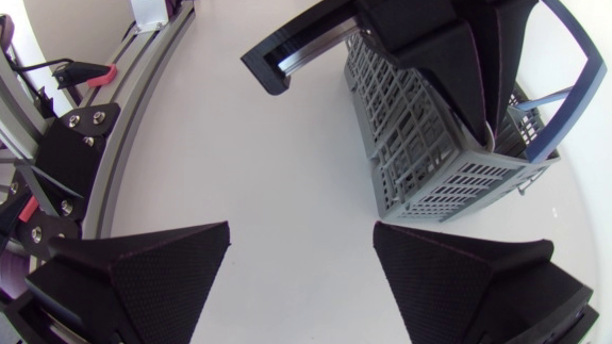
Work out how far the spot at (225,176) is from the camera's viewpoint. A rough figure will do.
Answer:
~20 centimeters
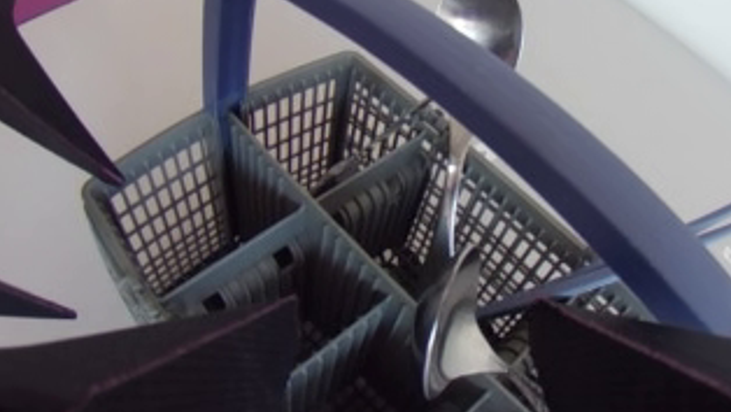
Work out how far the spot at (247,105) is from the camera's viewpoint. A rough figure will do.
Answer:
~23 centimeters
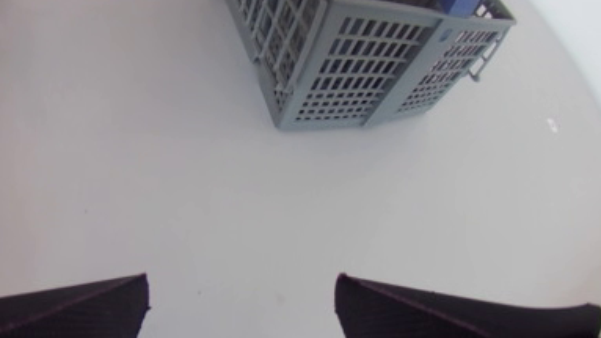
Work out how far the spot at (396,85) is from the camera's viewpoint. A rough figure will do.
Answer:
~21 centimeters
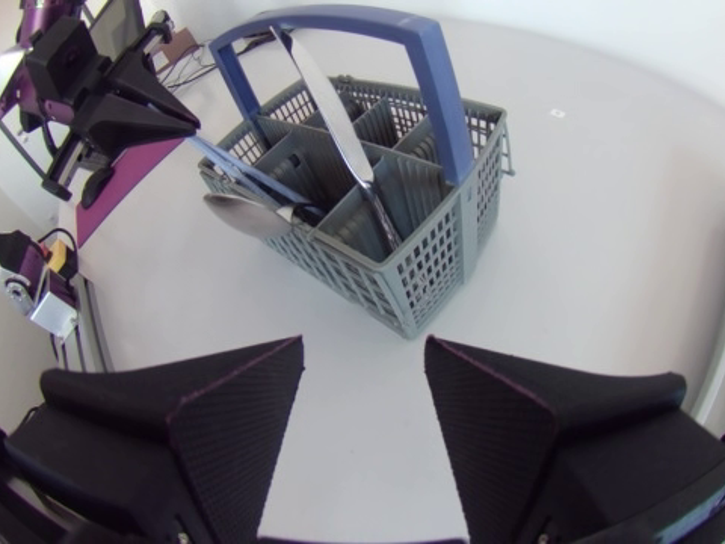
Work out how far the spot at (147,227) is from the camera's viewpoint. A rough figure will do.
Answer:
~47 centimeters
